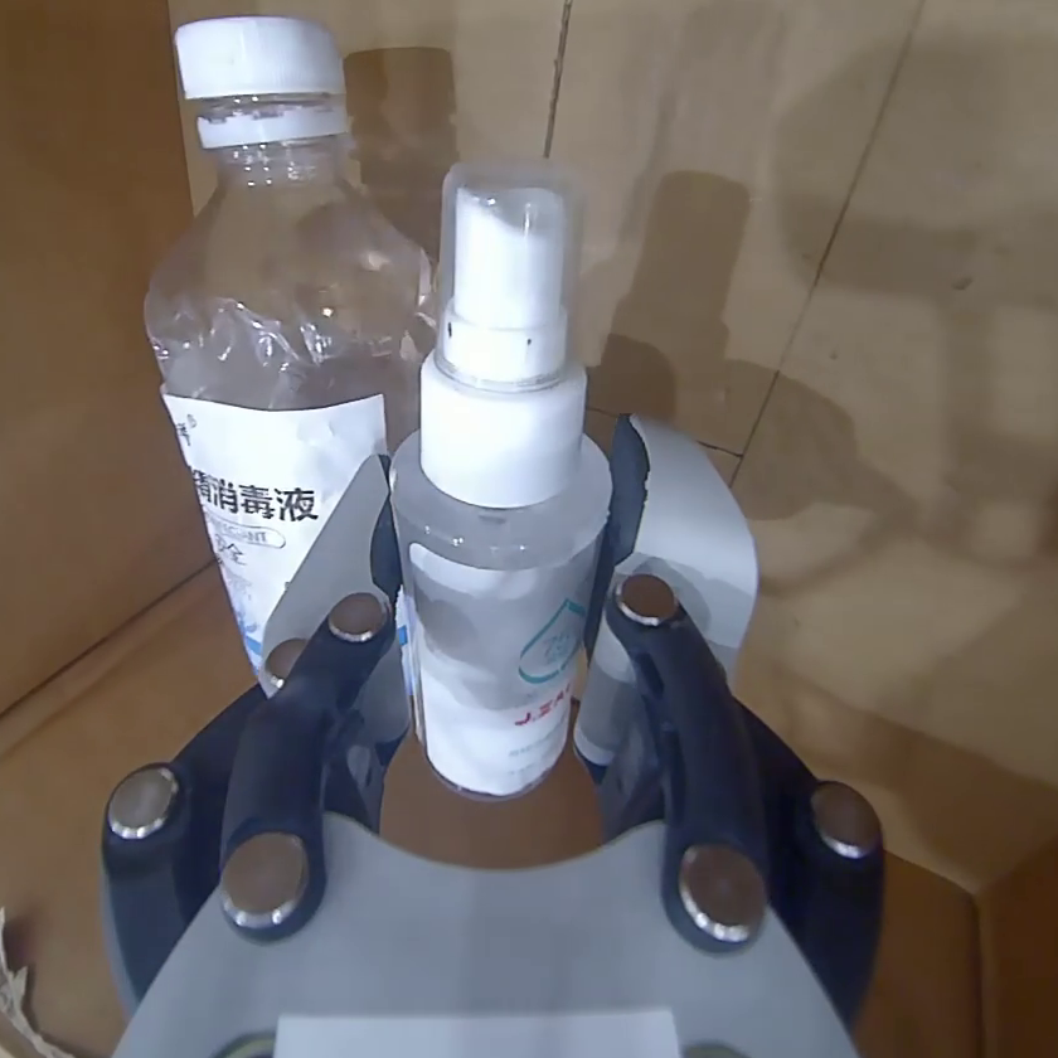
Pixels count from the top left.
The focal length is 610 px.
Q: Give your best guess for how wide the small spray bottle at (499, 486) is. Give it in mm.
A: 36 millimeters
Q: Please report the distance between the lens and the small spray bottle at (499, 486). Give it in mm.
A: 89 millimeters
